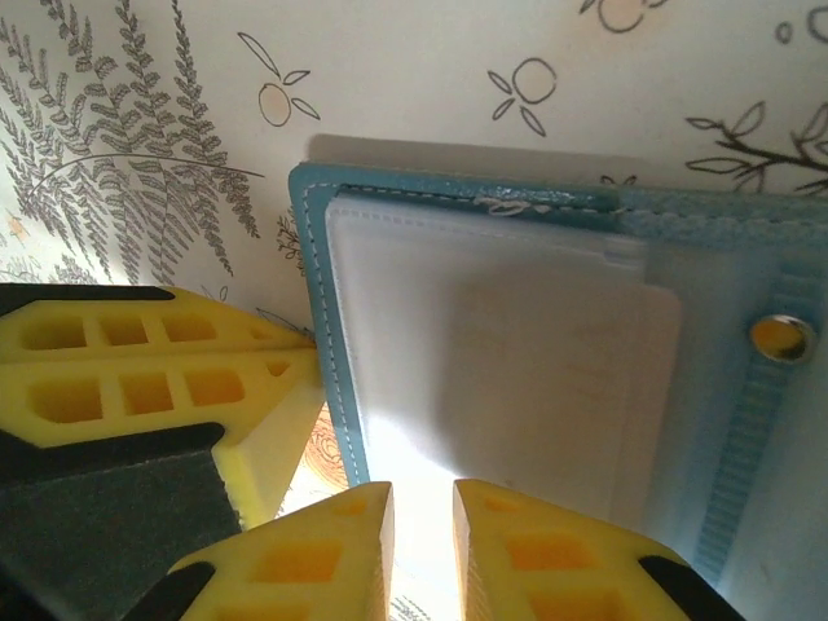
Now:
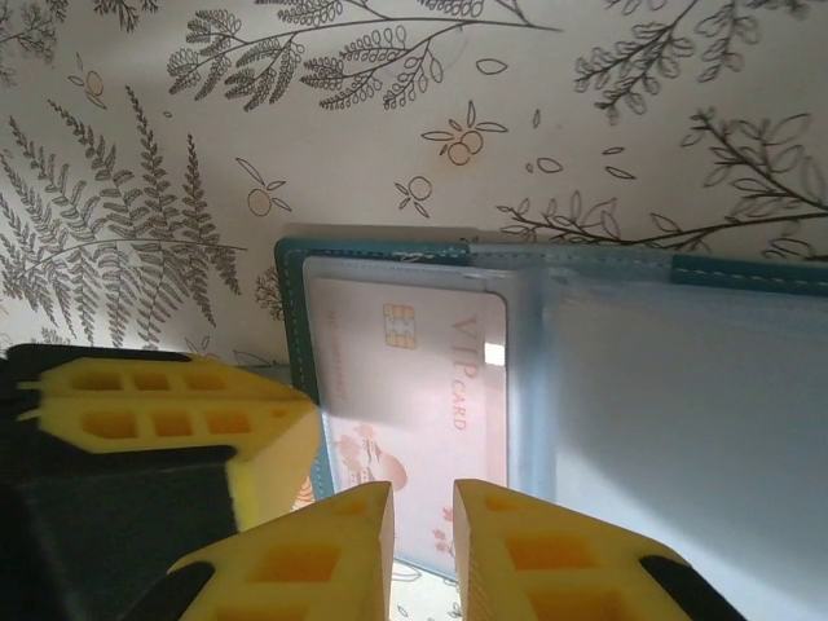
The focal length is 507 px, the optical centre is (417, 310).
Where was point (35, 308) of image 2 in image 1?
[51, 232]
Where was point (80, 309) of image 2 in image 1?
[92, 238]
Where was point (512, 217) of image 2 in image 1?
[719, 142]
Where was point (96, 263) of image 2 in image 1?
[97, 183]
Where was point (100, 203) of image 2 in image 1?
[87, 104]
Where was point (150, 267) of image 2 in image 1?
[153, 192]
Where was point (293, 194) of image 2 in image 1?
[321, 92]
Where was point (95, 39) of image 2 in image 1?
out of view
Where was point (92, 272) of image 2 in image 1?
[95, 194]
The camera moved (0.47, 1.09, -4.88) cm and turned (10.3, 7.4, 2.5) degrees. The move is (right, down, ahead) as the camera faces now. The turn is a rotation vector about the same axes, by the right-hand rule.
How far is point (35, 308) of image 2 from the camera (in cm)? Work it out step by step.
In image 1: (51, 232)
Lens distortion: small
With the camera's turn undone = (51, 232) rotated by (-10.3, -7.4, -2.5) degrees = (-57, 339)
Parallax in x = -57 - 35 = -92 px
Pixels from centre = -57 - 417 = -474 px
Depth = (focal length × move right - pixels from centre × move ahead) / parallax = (507 × 0.47 - (-474) × (-4.88)) / (-92) = (238.29 - 2313.12) / (-92) = -2074.83 / (-92) = 22.6 cm
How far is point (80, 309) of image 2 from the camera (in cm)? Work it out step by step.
In image 1: (92, 238)
Lens distortion: small
With the camera's turn undone = (92, 238) rotated by (-10.3, -7.4, -2.5) degrees = (-8, 344)
Parallax in x = -8 - 80 = -88 px
Pixels from centre = -8 - 417 = -425 px
Depth = (focal length × move right - pixels from centre × move ahead) / parallax = (507 × 0.47 - (-425) × (-4.88)) / (-88) = (238.29 - 2074) / (-88) = -1835.71 / (-88) = 20.9 cm
